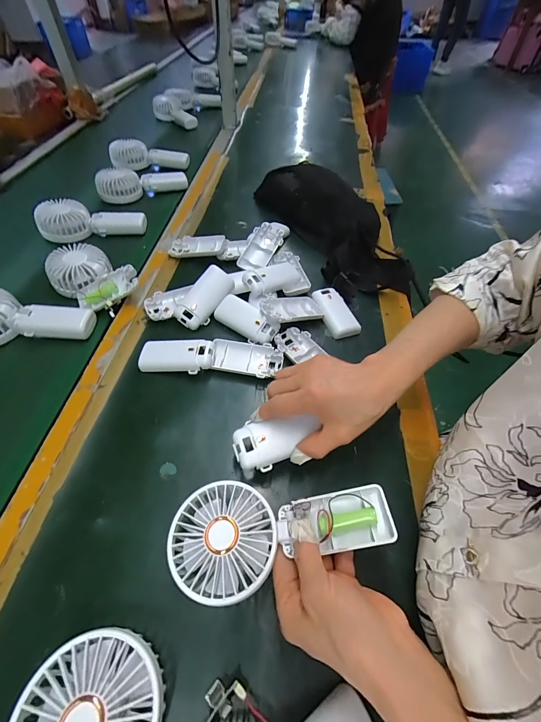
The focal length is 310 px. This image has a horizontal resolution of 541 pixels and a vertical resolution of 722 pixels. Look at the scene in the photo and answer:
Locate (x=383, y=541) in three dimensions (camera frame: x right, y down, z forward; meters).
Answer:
(0.091, 0.144, 0.250)

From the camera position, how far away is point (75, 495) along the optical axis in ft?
0.987

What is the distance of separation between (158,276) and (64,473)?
1.036ft

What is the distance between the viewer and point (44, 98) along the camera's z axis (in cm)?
92.0

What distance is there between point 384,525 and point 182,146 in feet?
3.988

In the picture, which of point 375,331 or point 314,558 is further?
point 375,331

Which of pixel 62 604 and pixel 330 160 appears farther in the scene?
pixel 330 160

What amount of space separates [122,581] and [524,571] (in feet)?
0.963

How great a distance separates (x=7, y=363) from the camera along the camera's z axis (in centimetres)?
43.5

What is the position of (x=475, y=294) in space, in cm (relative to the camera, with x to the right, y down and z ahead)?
(20.3, -6.5, 30.9)

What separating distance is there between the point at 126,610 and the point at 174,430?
15.7 centimetres

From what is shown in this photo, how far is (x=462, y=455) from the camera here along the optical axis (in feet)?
0.816

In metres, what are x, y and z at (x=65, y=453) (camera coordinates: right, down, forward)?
(-0.215, 0.096, 0.327)

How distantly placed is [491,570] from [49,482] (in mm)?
377

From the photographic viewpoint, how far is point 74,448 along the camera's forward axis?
0.330m

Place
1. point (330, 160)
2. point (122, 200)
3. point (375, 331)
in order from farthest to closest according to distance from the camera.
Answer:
1. point (330, 160)
2. point (122, 200)
3. point (375, 331)

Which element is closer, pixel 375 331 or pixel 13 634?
pixel 13 634

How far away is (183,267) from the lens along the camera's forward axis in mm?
550

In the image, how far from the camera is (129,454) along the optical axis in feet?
1.092

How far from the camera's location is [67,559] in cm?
27.1

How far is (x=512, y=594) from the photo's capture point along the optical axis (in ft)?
0.620

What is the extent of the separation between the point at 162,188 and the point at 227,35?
527 millimetres

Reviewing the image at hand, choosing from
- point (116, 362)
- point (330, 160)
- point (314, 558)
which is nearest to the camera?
point (314, 558)
